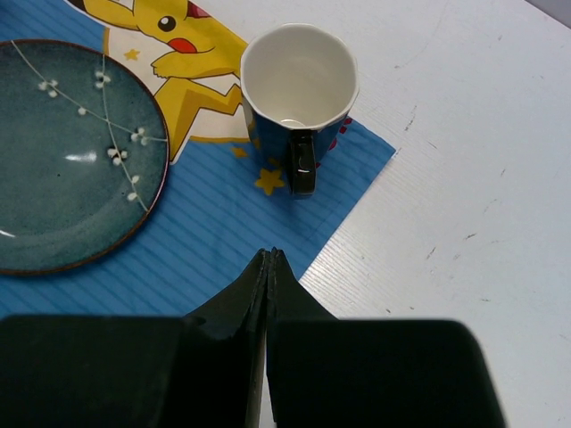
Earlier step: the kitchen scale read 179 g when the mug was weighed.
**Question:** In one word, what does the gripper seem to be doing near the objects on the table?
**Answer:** Reaching

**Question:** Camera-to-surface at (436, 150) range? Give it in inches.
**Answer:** Around 14.0 inches.

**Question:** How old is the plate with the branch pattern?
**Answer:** The photo can't show how old the plate is.

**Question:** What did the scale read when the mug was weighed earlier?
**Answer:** The scale read 179 g.

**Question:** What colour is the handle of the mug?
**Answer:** Black

